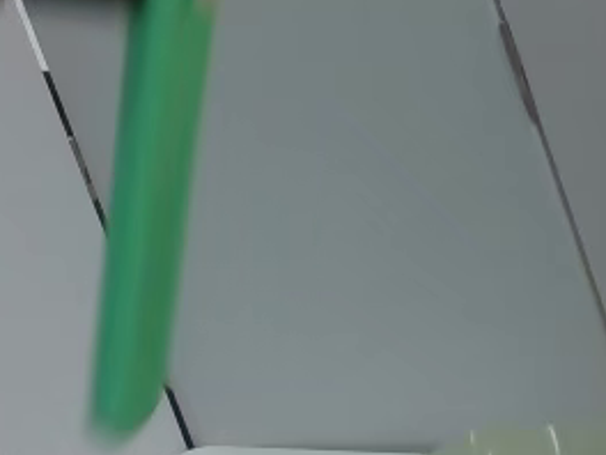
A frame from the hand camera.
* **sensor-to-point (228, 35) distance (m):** 0.77
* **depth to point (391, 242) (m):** 0.73
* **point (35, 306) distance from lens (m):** 0.93
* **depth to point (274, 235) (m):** 0.81
